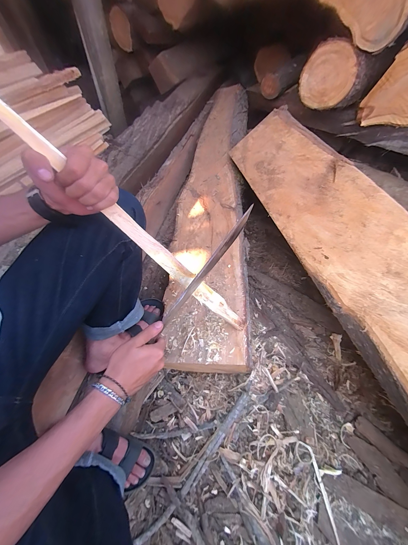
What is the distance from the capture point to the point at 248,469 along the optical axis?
23.33 inches

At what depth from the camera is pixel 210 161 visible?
1.041 m

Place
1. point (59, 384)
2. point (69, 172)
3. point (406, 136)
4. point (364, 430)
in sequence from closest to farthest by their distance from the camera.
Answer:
point (69, 172) < point (59, 384) < point (364, 430) < point (406, 136)

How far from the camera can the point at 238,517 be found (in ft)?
1.803

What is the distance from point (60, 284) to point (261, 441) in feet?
2.185

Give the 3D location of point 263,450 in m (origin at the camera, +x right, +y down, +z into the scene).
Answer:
(0.169, 0.496, 0.611)

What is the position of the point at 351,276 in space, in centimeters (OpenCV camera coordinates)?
(39.5, 0.9, 56.7)

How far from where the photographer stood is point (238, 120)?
119.3cm

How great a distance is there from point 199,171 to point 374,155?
3.026 feet

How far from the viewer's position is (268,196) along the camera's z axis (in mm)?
778

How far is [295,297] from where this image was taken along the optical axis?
83.5 cm

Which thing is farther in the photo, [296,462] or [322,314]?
[322,314]

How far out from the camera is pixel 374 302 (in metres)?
0.526

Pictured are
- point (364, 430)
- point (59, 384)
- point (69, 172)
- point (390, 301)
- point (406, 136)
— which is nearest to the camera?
point (69, 172)

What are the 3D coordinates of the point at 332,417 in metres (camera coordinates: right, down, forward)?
(0.393, 0.437, 0.657)

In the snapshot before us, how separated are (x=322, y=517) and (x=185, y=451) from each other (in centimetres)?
36.7

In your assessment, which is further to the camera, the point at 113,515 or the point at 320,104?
the point at 320,104

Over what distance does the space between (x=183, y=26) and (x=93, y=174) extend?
1763 millimetres

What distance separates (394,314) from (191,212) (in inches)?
28.39

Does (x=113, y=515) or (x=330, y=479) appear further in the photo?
(x=330, y=479)

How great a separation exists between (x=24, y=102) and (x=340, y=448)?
160.2 cm

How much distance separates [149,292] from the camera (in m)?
0.808

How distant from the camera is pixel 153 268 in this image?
2.835 feet
